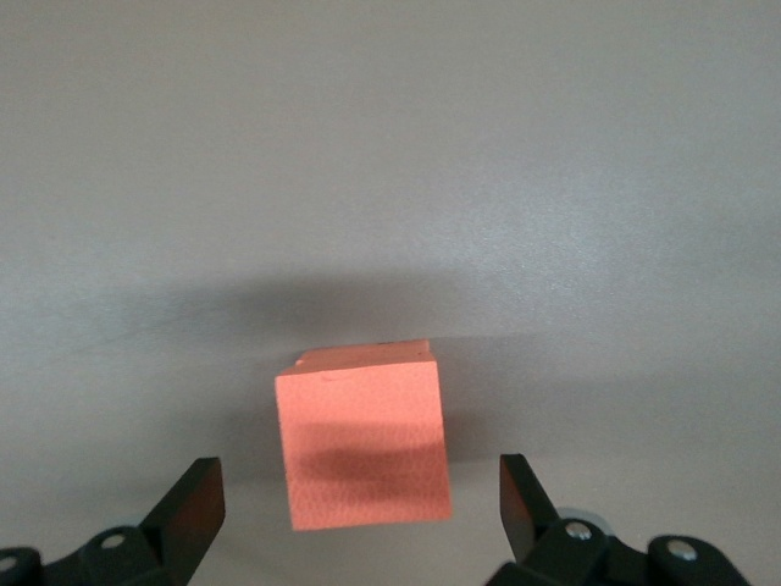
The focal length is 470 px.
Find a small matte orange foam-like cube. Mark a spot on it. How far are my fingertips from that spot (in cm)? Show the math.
Where the fingertips would meet: pixel (362, 467), depth ≈ 16.4 cm
Small matte orange foam-like cube: pixel (359, 405), depth ≈ 17.2 cm
Forward = object depth − fingertip depth = 17.2 − 16.4 = 0.8 cm
Right of the fingertips ≈ -0.2 cm
Down from the fingertips ≈ -1.9 cm
Straight-line distance = √(forward² + right² + down²) = √(0.8² + (-0.2)² + (-1.9)²) = 2.1 cm
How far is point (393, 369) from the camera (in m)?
0.17
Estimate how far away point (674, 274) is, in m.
0.22
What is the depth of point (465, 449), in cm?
22.9
